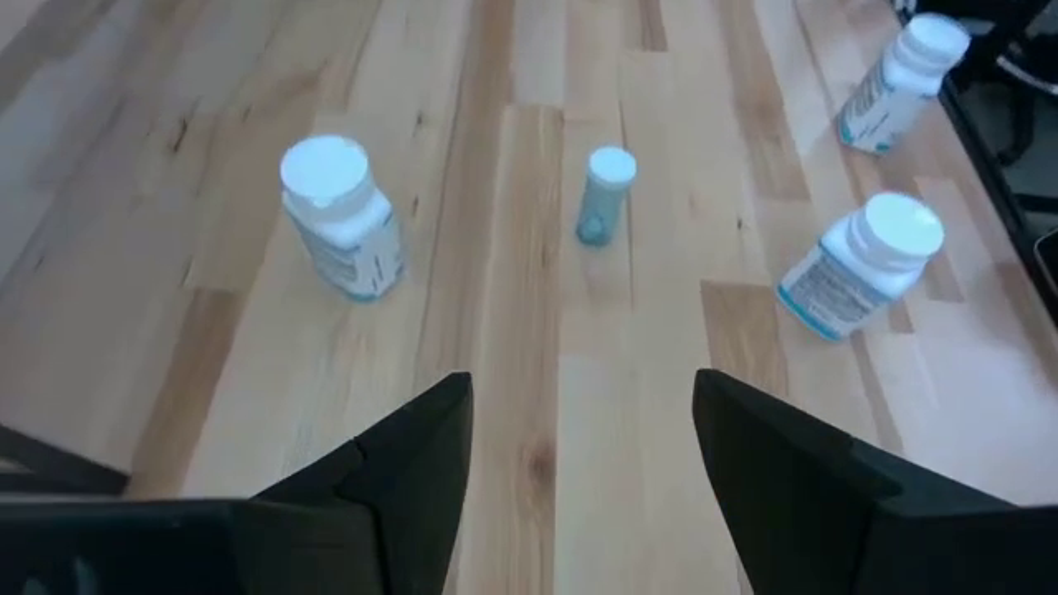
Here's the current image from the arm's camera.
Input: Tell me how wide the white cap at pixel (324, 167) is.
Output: 3.8 centimeters wide.
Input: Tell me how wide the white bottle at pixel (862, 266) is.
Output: 4.8 centimeters wide.
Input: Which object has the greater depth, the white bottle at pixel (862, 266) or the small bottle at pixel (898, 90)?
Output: The small bottle is further.
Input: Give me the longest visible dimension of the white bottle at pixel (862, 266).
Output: About 8.4 centimeters, I think.
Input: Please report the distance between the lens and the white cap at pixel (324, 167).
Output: The white cap at pixel (324, 167) sits about 24.2 centimeters away.
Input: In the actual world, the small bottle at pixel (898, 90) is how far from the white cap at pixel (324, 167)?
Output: Straight line: 36.9 centimeters.
